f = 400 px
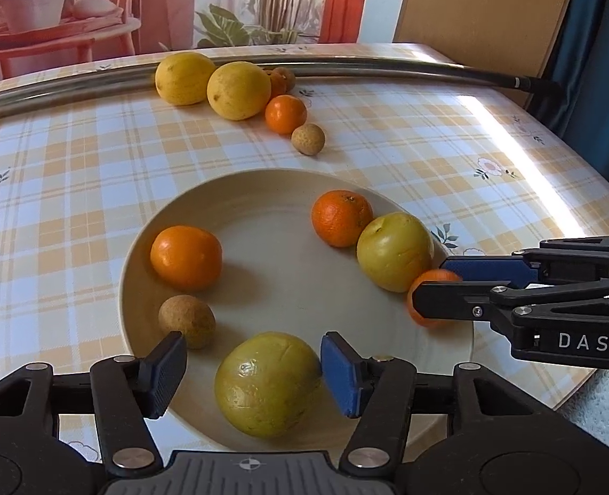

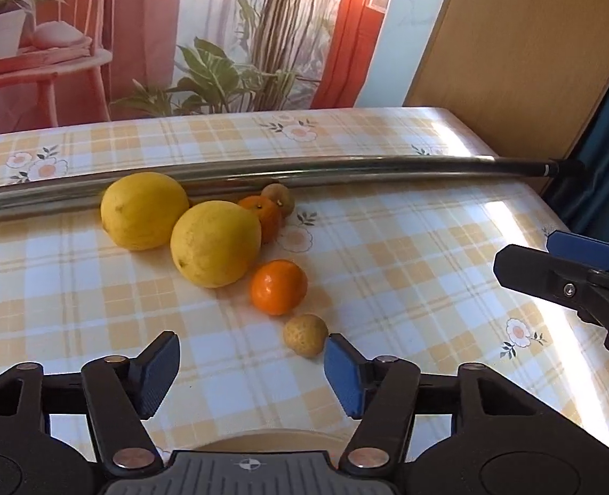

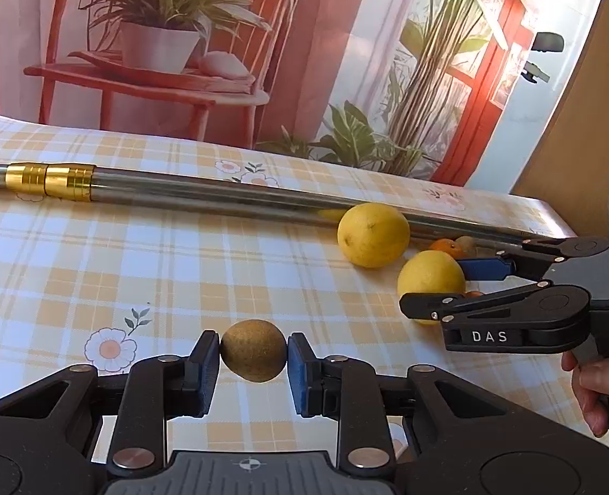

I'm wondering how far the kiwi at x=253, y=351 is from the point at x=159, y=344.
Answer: 0.119 metres
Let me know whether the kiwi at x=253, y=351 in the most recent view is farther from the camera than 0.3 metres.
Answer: no
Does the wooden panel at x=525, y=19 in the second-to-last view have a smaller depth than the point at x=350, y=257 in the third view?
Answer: no
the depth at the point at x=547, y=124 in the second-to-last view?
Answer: 0.572 metres
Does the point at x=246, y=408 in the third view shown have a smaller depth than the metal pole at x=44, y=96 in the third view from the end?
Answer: yes
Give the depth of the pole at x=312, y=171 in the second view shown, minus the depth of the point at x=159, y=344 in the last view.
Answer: 0.130 metres
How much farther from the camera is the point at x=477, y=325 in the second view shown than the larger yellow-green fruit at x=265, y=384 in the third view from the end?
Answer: 0.172 metres
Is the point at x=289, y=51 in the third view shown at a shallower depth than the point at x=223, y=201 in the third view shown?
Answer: no
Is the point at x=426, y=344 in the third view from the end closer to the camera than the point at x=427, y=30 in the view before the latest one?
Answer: yes
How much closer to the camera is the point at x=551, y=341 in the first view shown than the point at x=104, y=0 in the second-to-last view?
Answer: 0.358 metres
